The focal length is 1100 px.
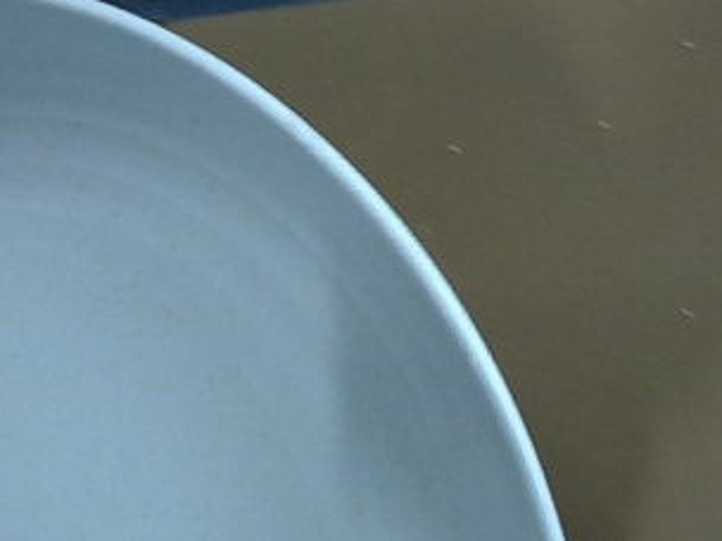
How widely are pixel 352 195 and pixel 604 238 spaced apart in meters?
0.097

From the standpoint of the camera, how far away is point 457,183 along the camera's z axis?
0.267 metres

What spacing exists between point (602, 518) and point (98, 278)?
125 mm

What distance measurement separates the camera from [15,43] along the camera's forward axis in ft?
0.609

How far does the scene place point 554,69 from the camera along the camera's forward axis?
0.836ft

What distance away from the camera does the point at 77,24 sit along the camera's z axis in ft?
0.588

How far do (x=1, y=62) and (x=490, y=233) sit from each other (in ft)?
0.393

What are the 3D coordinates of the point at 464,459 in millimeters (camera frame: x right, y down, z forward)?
(16, 29, 172)

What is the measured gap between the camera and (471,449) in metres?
0.171

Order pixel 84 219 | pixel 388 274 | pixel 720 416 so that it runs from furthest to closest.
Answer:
pixel 720 416 → pixel 84 219 → pixel 388 274

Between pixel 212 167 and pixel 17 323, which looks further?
pixel 17 323

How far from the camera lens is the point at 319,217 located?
0.579ft

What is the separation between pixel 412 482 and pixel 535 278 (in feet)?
0.298

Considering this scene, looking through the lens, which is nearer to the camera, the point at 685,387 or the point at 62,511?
the point at 62,511

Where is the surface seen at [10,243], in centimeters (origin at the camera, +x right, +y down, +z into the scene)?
(-6.1, -0.5, 20.1)

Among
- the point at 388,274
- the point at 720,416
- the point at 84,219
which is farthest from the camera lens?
the point at 720,416

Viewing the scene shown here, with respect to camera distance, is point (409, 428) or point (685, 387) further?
point (685, 387)

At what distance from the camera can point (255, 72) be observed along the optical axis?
29.3cm

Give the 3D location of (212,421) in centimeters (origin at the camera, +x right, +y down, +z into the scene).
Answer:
(-2.5, 2.5, 19.4)

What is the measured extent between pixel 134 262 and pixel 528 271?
0.101 metres

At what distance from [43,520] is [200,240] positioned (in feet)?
0.194

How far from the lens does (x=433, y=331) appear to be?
17.0 centimetres

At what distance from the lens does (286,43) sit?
0.945 ft
